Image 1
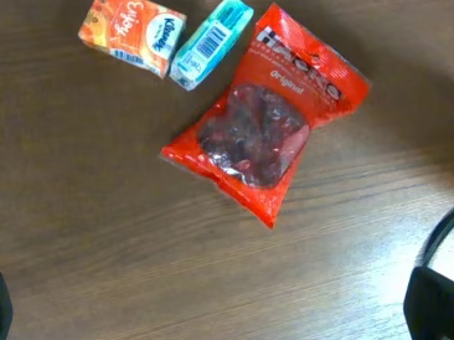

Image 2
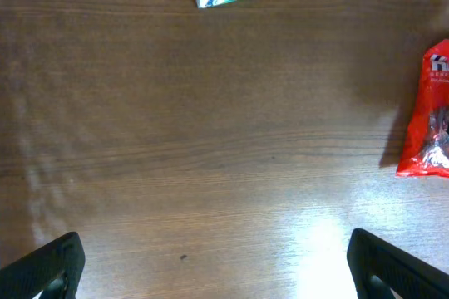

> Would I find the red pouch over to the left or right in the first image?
right
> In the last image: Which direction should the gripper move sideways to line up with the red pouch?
right
